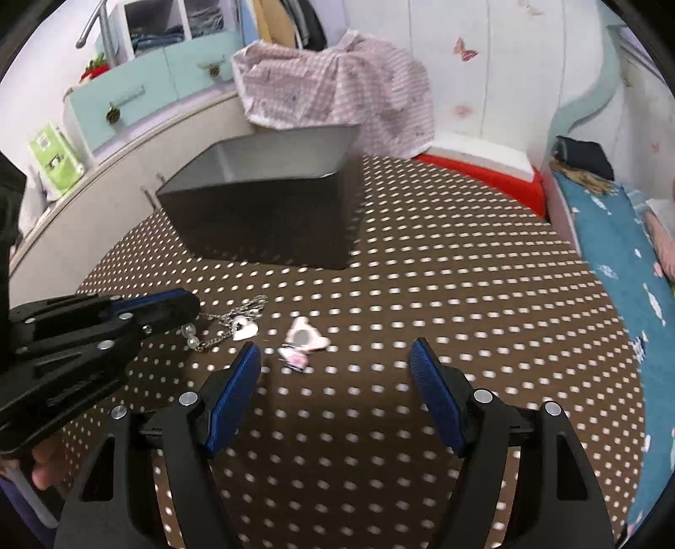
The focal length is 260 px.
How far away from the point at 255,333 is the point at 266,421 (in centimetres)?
5.4

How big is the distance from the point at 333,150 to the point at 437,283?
105mm

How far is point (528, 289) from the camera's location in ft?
0.466

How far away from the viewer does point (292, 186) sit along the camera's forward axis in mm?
131

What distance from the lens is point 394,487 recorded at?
0.087m

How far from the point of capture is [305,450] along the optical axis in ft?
0.342

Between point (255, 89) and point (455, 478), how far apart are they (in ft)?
3.595

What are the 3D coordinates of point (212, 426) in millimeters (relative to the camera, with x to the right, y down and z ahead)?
(-36, 43, 63)

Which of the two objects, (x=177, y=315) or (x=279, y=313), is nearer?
(x=177, y=315)

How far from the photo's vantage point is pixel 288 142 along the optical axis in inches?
6.67

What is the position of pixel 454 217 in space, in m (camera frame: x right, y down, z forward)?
(0.101, -0.053, 0.196)

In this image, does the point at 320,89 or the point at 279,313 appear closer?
the point at 279,313

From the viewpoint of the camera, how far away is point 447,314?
0.142 m

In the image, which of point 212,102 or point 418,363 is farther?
point 212,102

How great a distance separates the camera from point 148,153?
0.593 m

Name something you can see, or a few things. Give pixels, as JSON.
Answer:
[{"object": "silver chain", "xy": [236, 317]}]

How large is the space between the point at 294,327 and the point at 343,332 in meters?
0.028

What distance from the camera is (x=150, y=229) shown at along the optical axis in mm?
259
